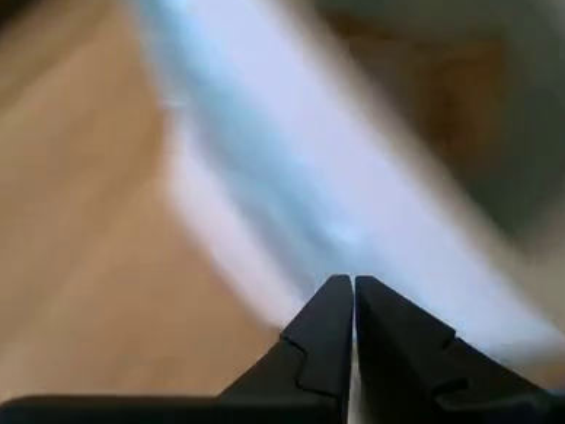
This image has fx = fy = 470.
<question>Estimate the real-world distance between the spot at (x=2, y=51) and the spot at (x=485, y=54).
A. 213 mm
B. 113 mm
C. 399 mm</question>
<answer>C</answer>
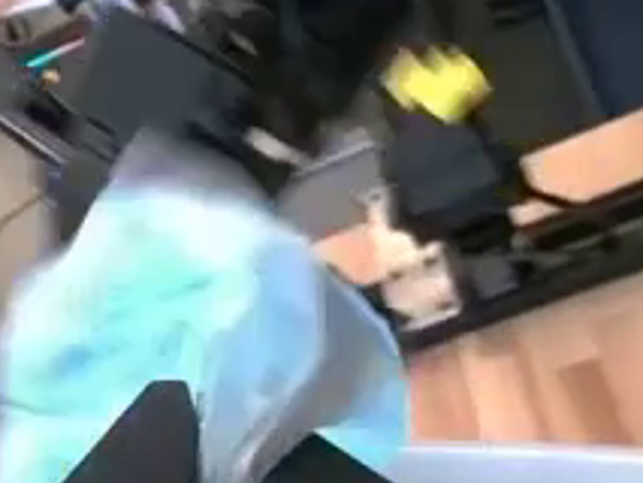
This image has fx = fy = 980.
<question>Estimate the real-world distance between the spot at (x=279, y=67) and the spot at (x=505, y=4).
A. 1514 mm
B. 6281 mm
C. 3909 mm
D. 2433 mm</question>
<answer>D</answer>
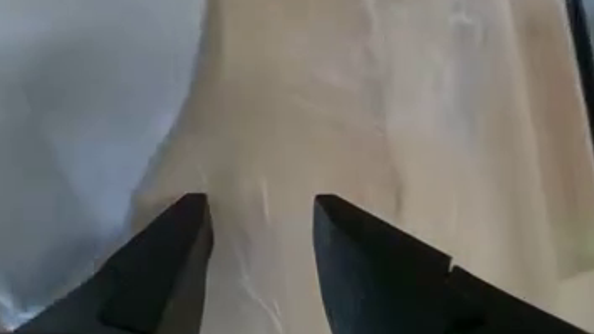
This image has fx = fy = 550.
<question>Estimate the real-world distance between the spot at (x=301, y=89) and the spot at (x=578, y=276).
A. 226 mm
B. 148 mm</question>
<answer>B</answer>
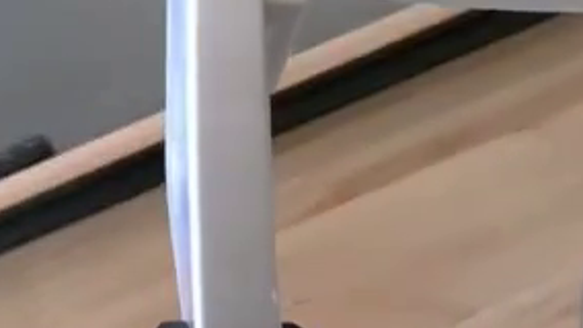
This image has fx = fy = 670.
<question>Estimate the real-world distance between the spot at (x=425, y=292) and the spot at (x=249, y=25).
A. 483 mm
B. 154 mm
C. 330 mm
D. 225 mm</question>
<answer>C</answer>
